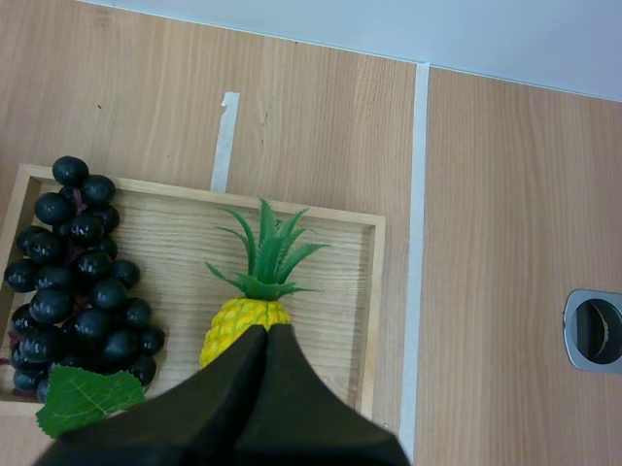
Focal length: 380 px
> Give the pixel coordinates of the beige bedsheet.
no beige bedsheet visible
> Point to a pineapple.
231,328
